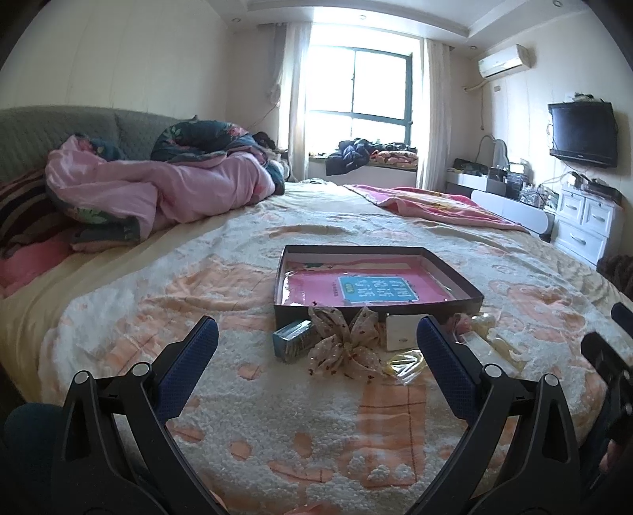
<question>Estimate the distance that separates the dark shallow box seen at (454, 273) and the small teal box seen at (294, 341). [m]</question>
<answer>0.311 metres</answer>
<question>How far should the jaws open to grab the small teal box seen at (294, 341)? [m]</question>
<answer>0.051 metres</answer>
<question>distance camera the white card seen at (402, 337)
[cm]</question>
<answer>26.0 centimetres</answer>
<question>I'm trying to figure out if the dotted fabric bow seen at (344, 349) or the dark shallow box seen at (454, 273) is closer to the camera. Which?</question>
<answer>the dotted fabric bow</answer>
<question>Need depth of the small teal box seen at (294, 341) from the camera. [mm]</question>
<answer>233 millimetres</answer>
